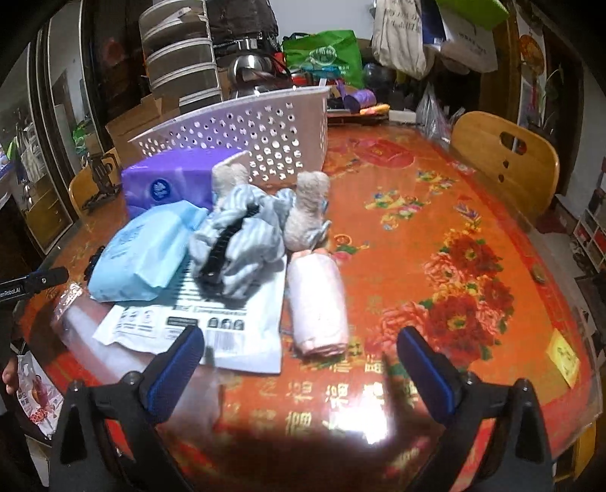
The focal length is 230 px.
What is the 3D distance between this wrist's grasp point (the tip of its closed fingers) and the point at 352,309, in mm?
46

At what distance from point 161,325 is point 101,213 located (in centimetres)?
46.5

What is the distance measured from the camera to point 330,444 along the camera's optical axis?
96 millimetres

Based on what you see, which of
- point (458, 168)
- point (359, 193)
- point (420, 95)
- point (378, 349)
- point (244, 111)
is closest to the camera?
point (378, 349)

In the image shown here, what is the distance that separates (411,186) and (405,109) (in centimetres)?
51.8

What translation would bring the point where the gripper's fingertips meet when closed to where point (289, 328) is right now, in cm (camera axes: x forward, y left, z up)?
(2.5, 0.8, -1.0)

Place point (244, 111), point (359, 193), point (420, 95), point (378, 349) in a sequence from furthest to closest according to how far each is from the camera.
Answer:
point (420, 95) → point (359, 193) → point (244, 111) → point (378, 349)

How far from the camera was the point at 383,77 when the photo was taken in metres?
0.843

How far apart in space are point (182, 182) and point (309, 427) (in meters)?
0.210

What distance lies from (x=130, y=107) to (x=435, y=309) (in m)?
1.526

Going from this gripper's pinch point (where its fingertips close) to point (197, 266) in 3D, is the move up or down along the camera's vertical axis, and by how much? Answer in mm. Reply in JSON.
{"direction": "up", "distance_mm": 33}

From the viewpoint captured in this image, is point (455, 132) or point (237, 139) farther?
point (455, 132)

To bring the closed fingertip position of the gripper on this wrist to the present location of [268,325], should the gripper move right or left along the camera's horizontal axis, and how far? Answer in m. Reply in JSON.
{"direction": "left", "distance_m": 0.021}

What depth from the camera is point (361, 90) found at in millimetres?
547

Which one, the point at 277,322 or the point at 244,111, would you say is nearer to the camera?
the point at 277,322

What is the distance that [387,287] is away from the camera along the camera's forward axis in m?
0.167

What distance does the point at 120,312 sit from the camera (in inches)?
5.90

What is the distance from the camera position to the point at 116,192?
440 millimetres

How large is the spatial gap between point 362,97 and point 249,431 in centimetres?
73.8

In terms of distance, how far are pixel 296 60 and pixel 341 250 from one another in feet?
3.865

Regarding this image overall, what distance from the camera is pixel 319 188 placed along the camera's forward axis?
0.163 metres

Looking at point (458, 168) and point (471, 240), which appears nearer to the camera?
point (471, 240)

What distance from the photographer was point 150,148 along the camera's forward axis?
0.259 metres

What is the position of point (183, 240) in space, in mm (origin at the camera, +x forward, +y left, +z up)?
(160, 87, 15)

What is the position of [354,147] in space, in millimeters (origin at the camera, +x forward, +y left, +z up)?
(402, -105, 217)

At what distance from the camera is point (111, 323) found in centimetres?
14.0

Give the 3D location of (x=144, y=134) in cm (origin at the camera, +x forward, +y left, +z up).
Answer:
(24.0, 22.1, 17.8)
